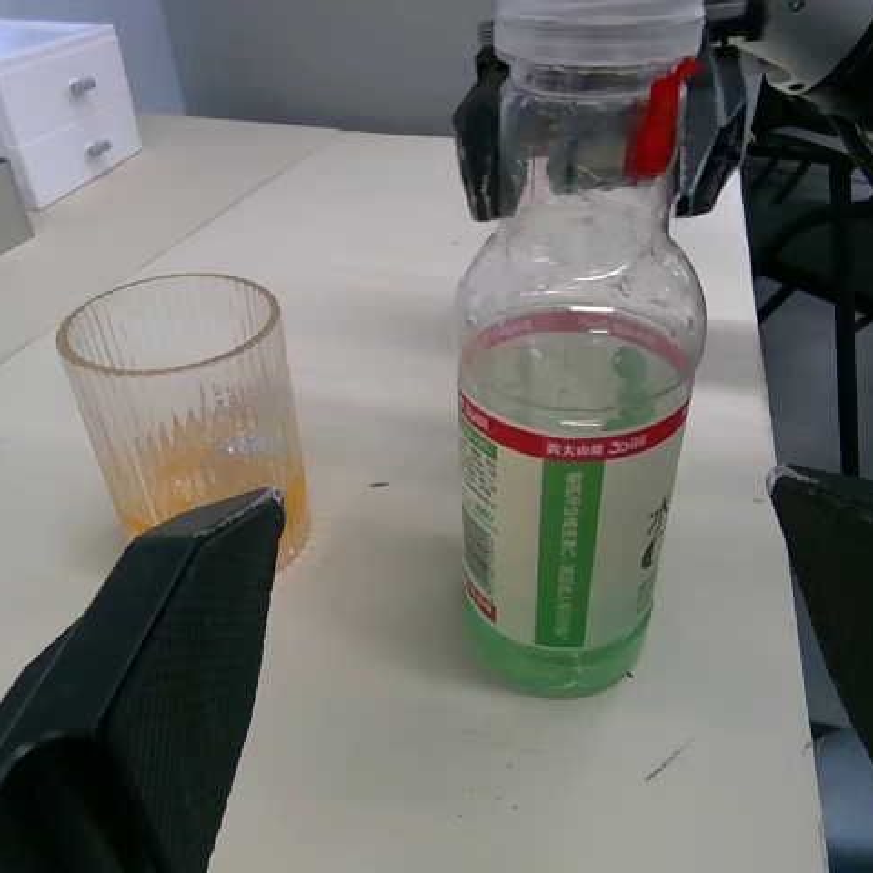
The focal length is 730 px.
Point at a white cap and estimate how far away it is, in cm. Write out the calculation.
Pixel: (537, 31)
Edge pixels: (495, 33), (701, 33)
Apparent span = 701 - 495 = 206 px
Real span ≈ 4.0 cm
Distance = focal length · real span / apparent span = 730 · 4.0 / 206 = 14.2 cm
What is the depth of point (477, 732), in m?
0.218
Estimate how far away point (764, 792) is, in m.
0.203
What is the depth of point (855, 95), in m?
0.267
